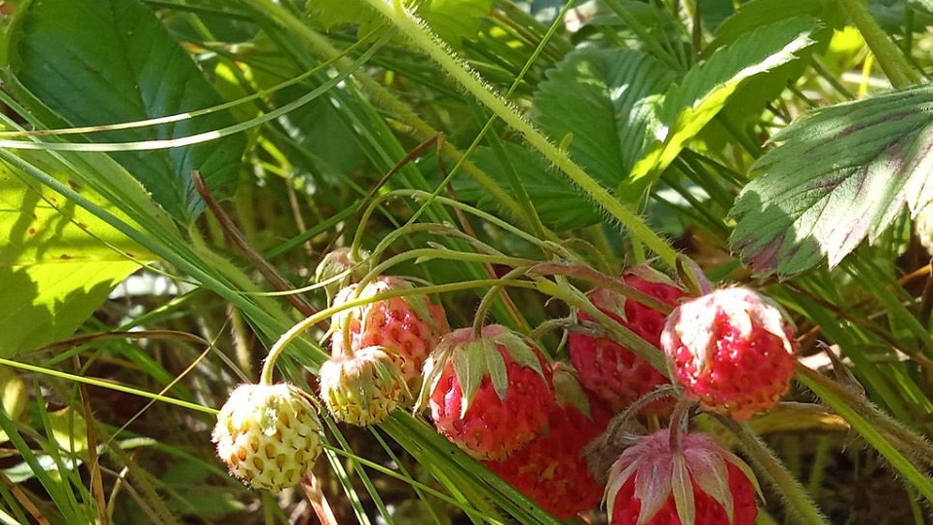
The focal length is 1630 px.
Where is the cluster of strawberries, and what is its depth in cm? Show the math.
Location: (555, 406)
Endpoints: (242, 388), (770, 406)
Size in pixels = √((770 − 242)² + (406 − 388)²) = 528 px
Physical size ≈ 5.2 cm
Distance from the camera = focal length × physical size ÷ size in pixels = 1630 × 5.2 ÷ 528 = 16.1 cm
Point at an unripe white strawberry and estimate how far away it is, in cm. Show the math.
Location: (269, 435)
Endpoints: (240, 385), (296, 484)
Size in pixels = √((296 − 240)² + (484 − 385)²) = 114 px
Physical size ≈ 1.1 cm
Distance from the camera = focal length × physical size ÷ size in pixels = 1630 × 1.1 ÷ 114 = 15.7 cm
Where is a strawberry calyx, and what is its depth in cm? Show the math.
Location: (674, 475)
Endpoints: (607, 480), (752, 471)
Size in pixels = √((752 − 607)² + (480 − 471)²) = 145 px
Physical size ≈ 1.4 cm
Distance from the camera = focal length × physical size ÷ size in pixels = 1630 × 1.4 ÷ 145 = 15.7 cm
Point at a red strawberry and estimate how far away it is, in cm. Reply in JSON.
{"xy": [682, 508], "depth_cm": 15.8}
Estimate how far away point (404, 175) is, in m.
0.211
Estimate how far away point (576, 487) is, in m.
0.171
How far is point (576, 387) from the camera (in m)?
0.172
